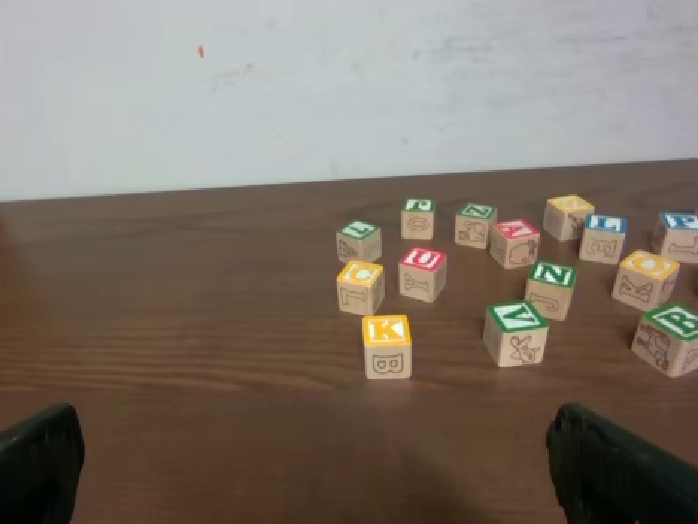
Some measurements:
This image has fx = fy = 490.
### Compare the point at (160, 163) with the point at (214, 391): which one is closer to the camera?
1) the point at (214, 391) 2) the point at (160, 163)
1)

### Nearer to camera: the point at (146, 417), or the point at (93, 493)?
1) the point at (146, 417) 2) the point at (93, 493)
2)

### distance from camera to the point at (337, 388)?
1) 31.9 cm 2) 62.7 cm
1)

### How much distance separates the camera from the point at (580, 385)?
1) 21.1 cm 2) 31.2 cm
2)

### Estimate the distance from the camera to the point at (566, 100).
1) 56.5 cm 2) 118.1 cm 3) 515.4 cm 4) 246.7 cm
1)

